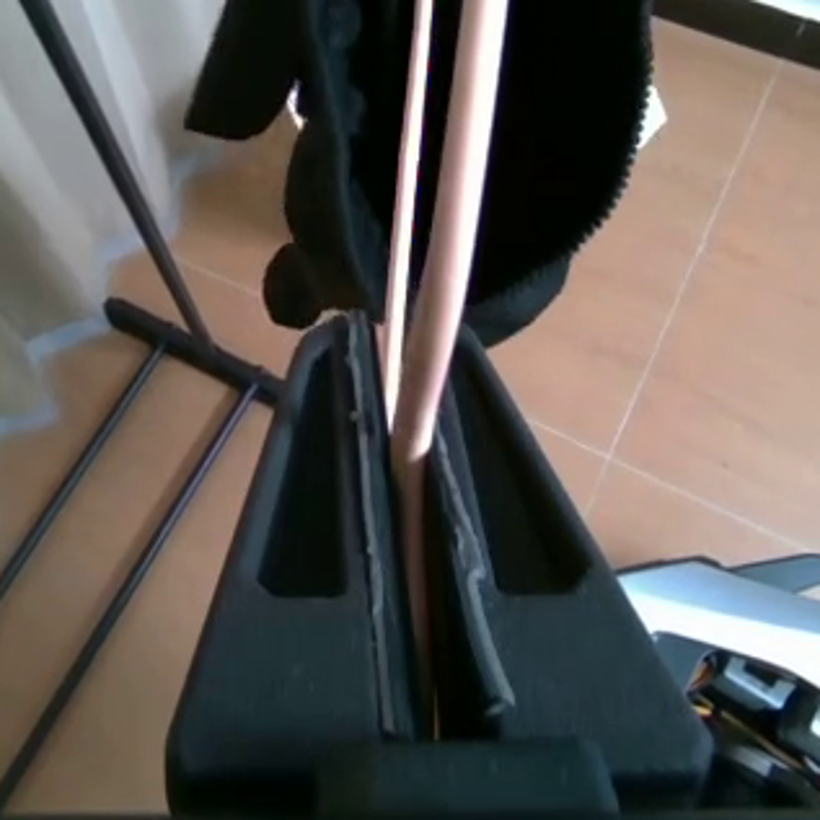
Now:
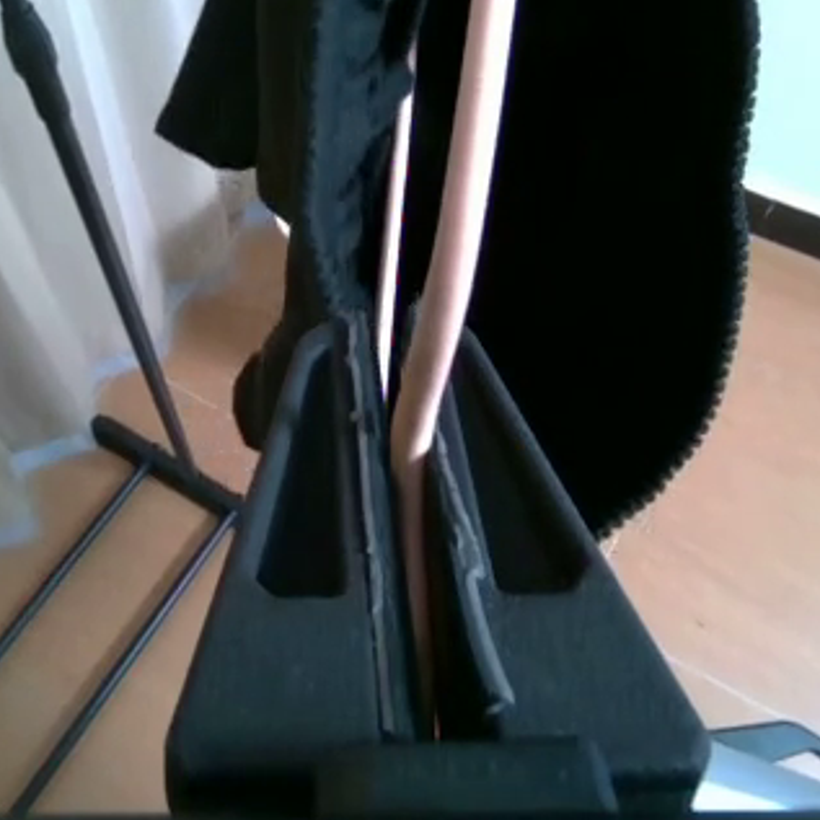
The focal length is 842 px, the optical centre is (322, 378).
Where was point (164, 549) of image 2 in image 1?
[188, 427]
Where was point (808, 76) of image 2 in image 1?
out of view
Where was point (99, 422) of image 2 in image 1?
[112, 305]
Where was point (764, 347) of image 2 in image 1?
[794, 181]
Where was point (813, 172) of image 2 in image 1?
out of view
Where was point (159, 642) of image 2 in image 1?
[191, 516]
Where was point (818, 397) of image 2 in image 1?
out of view
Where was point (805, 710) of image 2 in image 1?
out of view
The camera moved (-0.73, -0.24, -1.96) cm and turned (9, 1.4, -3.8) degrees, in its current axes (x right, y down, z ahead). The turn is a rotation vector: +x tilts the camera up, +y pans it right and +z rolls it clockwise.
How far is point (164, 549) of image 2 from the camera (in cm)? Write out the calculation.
In image 1: (188, 427)
Lens distortion: small
With the camera's turn undone = (188, 427) rotated by (-9, -1.4, 3.8) degrees = (156, 552)
Disparity in x = 156 − 164 = -8 px, too small to triangulate
Estimated depth ≈ 123.4 cm
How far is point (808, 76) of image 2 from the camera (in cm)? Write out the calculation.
In image 1: out of view, so can't triangulate
Estimated depth ≈ 124.4 cm
